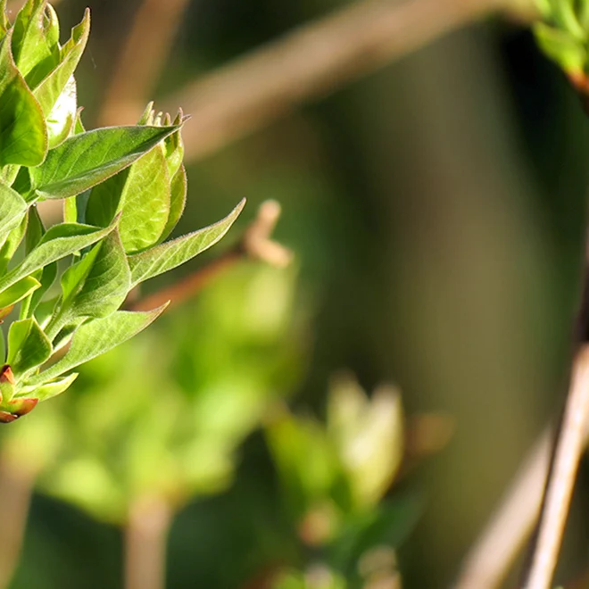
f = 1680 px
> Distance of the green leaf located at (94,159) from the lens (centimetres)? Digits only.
27.4
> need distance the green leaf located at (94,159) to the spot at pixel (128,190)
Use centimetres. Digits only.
0.9
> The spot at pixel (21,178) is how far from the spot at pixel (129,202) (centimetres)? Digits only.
1.9
